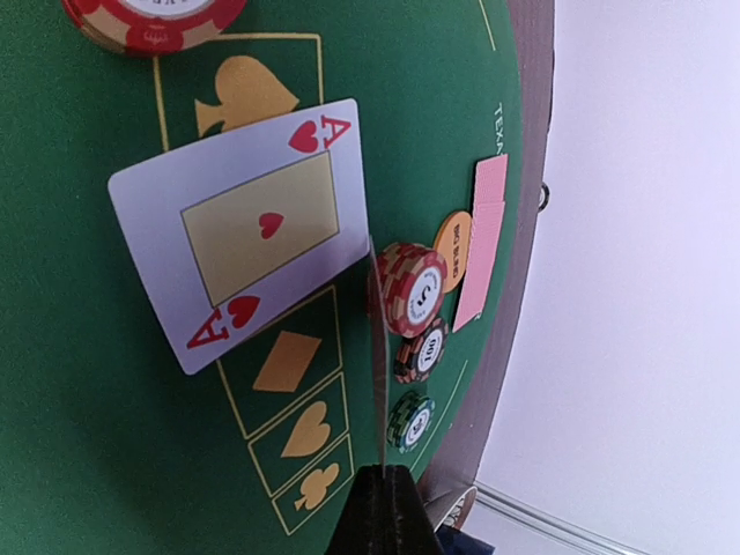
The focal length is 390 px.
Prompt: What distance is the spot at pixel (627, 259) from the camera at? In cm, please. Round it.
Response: Approximately 38 centimeters.

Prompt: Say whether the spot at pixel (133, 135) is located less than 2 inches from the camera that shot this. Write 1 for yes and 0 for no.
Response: 0

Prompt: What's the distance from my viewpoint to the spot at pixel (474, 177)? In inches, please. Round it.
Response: It's 9 inches away.

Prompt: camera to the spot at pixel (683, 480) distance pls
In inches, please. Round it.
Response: Somewhere near 16 inches.

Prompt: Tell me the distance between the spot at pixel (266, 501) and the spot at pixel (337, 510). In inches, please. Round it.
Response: Straight line: 3 inches.

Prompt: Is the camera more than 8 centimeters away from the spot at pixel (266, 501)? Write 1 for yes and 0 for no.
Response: 1

